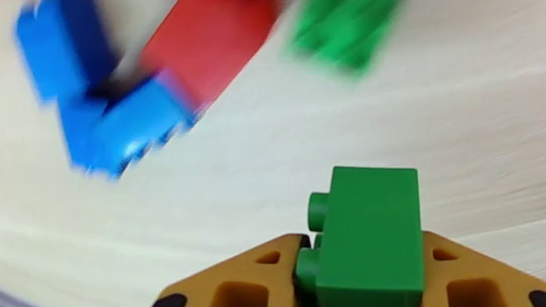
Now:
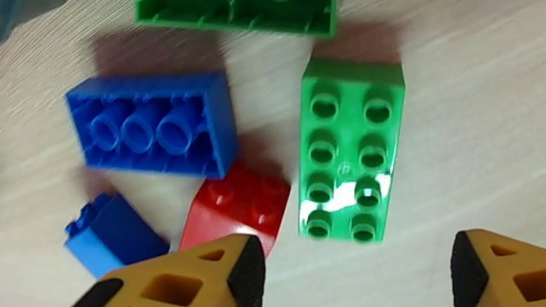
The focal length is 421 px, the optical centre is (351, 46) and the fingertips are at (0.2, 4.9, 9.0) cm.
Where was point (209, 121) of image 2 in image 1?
out of view
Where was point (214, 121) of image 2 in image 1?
out of view
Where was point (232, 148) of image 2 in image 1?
out of view
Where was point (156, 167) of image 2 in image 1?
out of view
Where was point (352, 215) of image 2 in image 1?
[345, 43]
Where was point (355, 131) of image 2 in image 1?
out of view
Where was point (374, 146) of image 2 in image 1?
out of view
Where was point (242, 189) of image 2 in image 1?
out of view
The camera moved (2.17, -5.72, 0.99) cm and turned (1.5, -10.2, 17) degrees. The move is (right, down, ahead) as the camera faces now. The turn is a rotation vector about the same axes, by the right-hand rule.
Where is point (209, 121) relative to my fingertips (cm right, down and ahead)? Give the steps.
Same point in image 1: out of view, so can't triangulate
Estimated depth ≈ 12.6 cm
Right of the camera ≈ -4.5 cm
Down from the camera ≈ 2.4 cm
Offset = (right, down, depth) - fingertips = (-4.5, 2.4, 12.6) - (0.2, 4.9, 9.0) = (-4.7, -2.5, 3.6) cm
Would closing now pinch that exact spot? no
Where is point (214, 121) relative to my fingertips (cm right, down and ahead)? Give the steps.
Same point in image 1: out of view, so can't triangulate
Estimated depth ≈ 12.9 cm
Right of the camera ≈ -4.4 cm
Down from the camera ≈ 2.4 cm
Offset = (right, down, depth) - fingertips = (-4.4, 2.4, 12.9) - (0.2, 4.9, 9.0) = (-4.6, -2.5, 3.9) cm
Would closing now pinch that exact spot? no
